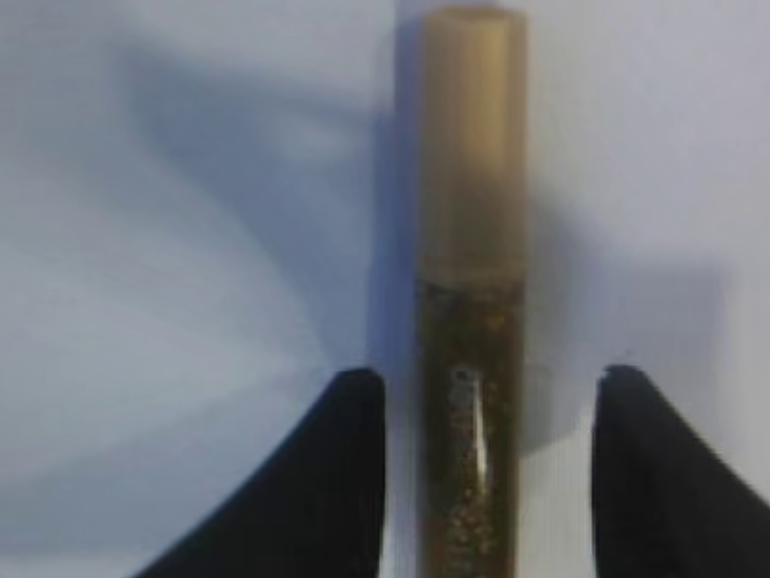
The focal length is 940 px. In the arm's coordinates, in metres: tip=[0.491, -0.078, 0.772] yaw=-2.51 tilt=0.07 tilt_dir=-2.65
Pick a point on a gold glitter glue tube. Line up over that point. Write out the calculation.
Gold glitter glue tube: at (468, 333)
Going straight down, the gripper lands at: (492, 433)
Gap right in the image ~ -0.003 m
Gap up in the image ~ 0.017 m
Image right, in the arm's axes = (cos(yaw), sin(yaw)) = (cos(-2.51), sin(-2.51)) = (-0.807, -0.590)
Image up, in the arm's axes = (-sin(yaw), cos(yaw)) = (0.590, -0.807)
Move = gap right * image right + gap up * image up = -0.003 * (-0.807, -0.590) + 0.017 * (0.590, -0.807) = (0.012, -0.012) m
New position = tip + move = (0.491, -0.078) + (0.012, -0.012) = (0.503, -0.090) m
Distance to move = sqrt(0.012**2 + (-0.012)**2) = 0.017 m
Lined up before moving (within 0.02 m)? 0.017 < 0.02, so yes
